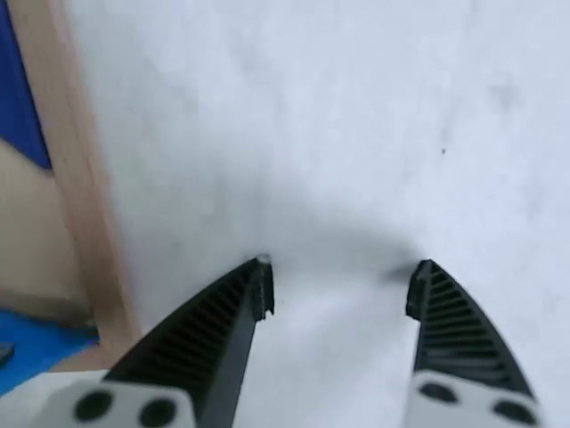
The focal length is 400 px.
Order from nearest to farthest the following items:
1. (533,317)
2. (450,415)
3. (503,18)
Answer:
(450,415) → (503,18) → (533,317)

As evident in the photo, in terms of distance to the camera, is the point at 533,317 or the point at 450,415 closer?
the point at 450,415

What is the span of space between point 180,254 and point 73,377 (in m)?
0.058

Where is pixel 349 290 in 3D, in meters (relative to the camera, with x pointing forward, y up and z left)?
(0.121, -0.023, -0.017)

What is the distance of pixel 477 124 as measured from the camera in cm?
10.5

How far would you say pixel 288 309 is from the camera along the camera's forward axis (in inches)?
4.87

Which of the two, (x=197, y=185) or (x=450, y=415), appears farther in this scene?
(x=197, y=185)

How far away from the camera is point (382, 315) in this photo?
4.89 inches

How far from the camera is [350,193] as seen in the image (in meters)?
0.112

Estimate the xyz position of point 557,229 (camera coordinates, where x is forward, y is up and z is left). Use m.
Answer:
(0.114, -0.004, -0.075)

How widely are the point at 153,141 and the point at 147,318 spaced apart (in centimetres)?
5.5

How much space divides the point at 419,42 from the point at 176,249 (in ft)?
0.282

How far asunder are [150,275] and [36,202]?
3.7 centimetres

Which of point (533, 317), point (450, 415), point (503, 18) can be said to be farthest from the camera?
point (533, 317)

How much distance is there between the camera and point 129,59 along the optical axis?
10.2cm

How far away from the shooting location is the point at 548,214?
0.113 m

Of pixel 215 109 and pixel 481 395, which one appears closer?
pixel 481 395

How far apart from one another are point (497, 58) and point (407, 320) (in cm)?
7.7

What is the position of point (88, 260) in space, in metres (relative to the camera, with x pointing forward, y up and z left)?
(0.112, -0.013, 0.057)

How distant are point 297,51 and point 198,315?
0.230 ft

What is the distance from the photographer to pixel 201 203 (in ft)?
0.372

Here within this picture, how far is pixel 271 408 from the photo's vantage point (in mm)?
136

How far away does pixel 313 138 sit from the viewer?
0.107m
